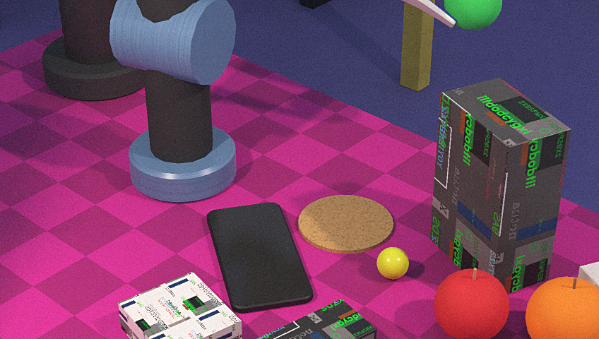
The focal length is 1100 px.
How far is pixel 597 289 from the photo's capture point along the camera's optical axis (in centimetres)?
89.4

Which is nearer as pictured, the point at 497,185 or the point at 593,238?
the point at 497,185

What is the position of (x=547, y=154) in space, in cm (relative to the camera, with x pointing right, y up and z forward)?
(20.5, 1.3, 91.2)

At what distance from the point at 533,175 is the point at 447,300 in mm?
127

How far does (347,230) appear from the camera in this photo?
1.055 m

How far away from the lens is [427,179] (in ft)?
3.725

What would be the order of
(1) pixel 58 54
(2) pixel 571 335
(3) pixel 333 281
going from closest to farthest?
(2) pixel 571 335
(3) pixel 333 281
(1) pixel 58 54

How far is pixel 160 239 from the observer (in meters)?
1.052

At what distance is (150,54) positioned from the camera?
1.026 m

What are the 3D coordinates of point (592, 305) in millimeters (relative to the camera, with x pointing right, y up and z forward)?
(232, -108, 877)

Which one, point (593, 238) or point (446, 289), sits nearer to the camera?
point (446, 289)

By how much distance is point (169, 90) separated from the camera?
41.50 inches

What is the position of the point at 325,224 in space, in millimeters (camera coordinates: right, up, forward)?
(25, -53, 1063)

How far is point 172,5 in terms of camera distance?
3.297ft

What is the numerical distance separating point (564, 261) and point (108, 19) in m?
0.576

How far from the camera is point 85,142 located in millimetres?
1199

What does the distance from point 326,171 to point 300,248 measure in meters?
0.135

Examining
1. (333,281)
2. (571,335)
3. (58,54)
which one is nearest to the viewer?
(571,335)

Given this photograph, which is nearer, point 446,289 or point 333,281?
point 446,289

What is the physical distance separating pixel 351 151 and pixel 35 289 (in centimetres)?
37.1

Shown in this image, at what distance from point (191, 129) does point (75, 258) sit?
16.8 centimetres

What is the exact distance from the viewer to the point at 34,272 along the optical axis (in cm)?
100.9

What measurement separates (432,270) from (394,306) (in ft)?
0.208
